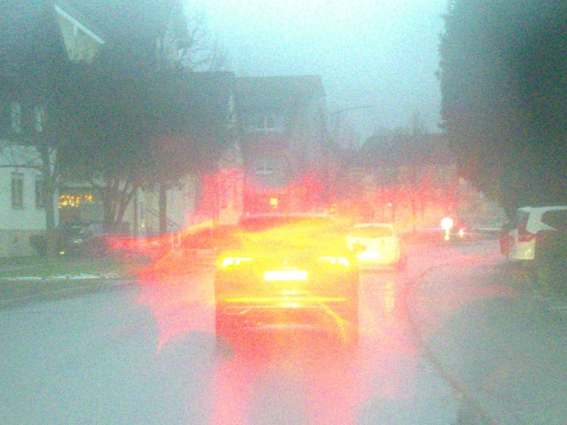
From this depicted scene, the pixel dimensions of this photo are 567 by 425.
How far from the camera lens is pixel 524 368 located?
1989 cm

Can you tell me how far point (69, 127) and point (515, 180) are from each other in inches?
654

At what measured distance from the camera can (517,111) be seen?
40.9 meters

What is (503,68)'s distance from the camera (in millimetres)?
41111

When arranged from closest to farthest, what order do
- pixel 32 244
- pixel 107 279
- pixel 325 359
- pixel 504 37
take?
pixel 325 359 < pixel 504 37 < pixel 107 279 < pixel 32 244

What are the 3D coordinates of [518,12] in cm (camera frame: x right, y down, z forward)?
(496, -421, 4106)

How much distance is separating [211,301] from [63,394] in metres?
6.37

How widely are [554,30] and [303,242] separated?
18.7 meters

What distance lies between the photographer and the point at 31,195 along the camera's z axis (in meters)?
74.7

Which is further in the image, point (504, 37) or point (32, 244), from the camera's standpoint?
point (32, 244)

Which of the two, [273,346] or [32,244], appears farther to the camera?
[32,244]

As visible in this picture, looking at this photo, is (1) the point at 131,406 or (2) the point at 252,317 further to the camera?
(2) the point at 252,317

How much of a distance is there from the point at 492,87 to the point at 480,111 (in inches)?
35.0

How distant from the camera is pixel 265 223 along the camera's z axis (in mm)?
23183

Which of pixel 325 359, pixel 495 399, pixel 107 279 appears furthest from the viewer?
pixel 107 279

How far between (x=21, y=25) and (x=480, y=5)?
1015 cm

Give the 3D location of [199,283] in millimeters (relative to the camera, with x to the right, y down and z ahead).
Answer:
(-1005, 840, 23122)

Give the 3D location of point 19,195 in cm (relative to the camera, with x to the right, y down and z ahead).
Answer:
(-983, -62, 7189)

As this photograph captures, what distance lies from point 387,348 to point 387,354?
0.27 feet

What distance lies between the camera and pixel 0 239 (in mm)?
71407

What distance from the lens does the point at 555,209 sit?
38.1m

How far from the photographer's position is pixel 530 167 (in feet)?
135

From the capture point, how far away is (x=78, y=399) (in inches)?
652
